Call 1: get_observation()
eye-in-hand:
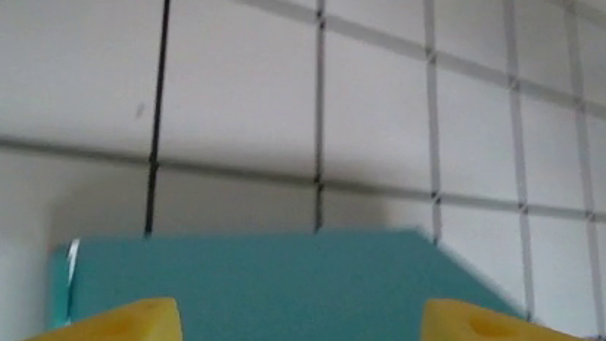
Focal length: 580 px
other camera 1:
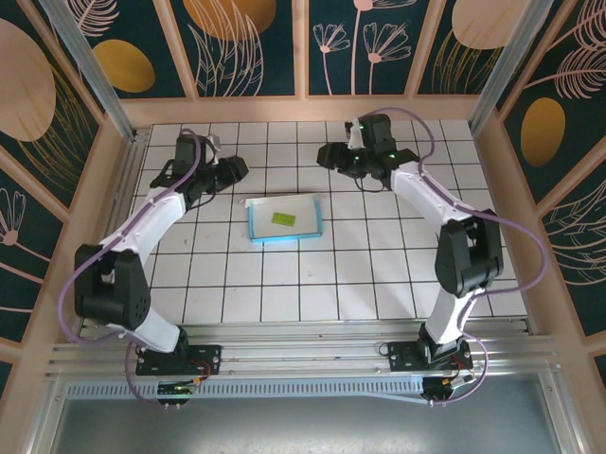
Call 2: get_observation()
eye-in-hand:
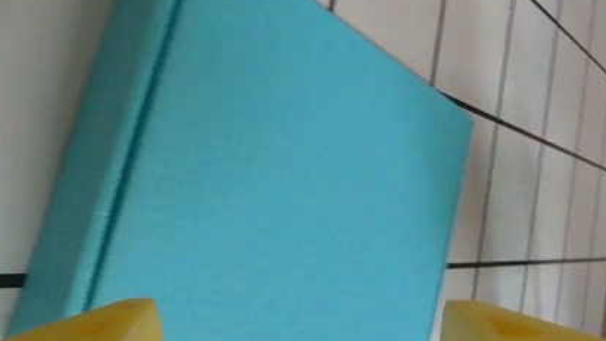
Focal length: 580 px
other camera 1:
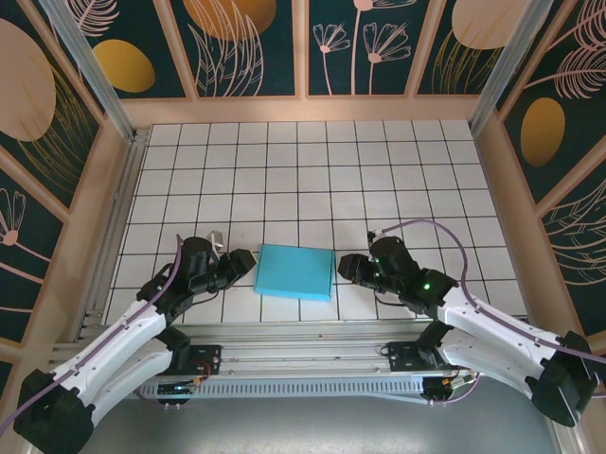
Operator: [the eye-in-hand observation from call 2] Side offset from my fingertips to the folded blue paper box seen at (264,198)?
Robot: left by 11mm
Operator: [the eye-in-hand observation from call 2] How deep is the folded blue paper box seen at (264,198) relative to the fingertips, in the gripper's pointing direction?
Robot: 91mm
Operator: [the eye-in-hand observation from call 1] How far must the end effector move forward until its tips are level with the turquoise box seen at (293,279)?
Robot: 129mm
